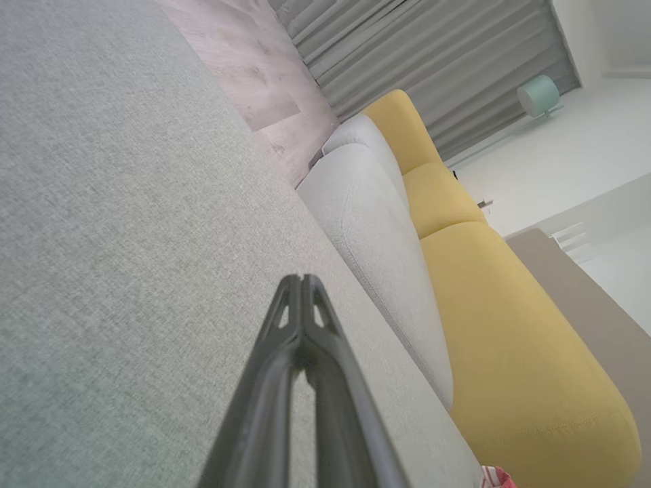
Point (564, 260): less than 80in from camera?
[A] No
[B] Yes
B

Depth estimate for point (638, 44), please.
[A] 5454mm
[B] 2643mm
B

